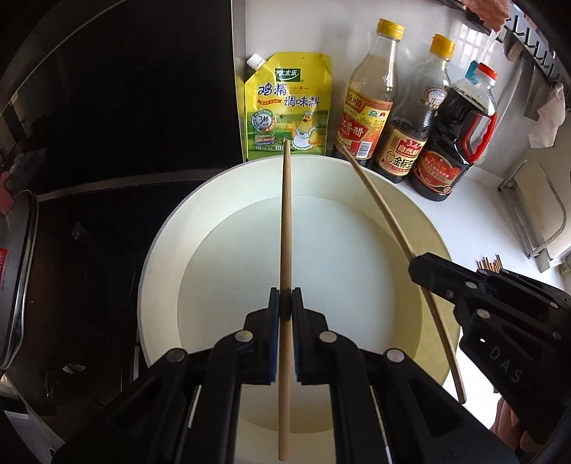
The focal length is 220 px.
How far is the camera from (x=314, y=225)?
24.7cm

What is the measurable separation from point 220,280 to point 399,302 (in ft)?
0.630

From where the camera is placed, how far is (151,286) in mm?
156

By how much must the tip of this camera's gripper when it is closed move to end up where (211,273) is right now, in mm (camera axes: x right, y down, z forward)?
(-75, 1, 82)

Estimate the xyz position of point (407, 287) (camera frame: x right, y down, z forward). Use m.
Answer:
(0.138, 0.054, 0.216)

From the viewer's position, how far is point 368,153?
29.0cm

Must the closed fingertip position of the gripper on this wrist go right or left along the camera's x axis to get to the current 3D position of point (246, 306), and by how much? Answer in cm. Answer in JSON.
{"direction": "left", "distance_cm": 3.7}

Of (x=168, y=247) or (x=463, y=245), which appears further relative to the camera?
(x=463, y=245)

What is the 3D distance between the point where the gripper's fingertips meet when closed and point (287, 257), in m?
0.024

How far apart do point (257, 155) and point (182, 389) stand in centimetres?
32.9

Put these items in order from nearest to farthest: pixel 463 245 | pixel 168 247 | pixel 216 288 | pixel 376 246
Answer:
pixel 168 247
pixel 216 288
pixel 376 246
pixel 463 245

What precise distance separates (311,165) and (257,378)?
0.214m

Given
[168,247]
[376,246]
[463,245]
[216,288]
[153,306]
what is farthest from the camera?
[463,245]

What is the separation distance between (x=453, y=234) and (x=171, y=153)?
46.2cm

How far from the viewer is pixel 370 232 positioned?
0.248m

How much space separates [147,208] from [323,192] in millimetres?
253

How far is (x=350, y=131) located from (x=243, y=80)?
0.163 meters

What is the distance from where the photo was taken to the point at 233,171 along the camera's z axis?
0.686 ft

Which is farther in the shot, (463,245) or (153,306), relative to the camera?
(463,245)

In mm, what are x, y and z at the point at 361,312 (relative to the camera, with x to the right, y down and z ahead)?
(77, 74, 201)

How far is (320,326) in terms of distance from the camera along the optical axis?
0.287 ft

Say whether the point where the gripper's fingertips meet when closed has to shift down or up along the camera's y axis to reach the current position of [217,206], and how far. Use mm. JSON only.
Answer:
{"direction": "up", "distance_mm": 70}

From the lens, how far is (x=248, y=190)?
0.779 feet

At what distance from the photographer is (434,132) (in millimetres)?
244

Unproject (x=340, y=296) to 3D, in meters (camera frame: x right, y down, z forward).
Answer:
(0.056, 0.057, 0.209)

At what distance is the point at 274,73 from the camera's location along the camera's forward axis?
0.239 m

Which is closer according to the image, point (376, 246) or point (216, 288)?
point (216, 288)
